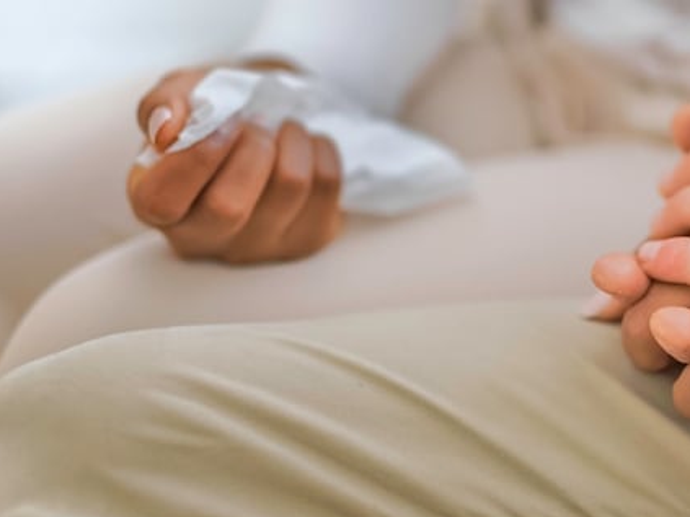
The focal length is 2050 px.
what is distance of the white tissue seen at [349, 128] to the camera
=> Maybe 101.3 cm.
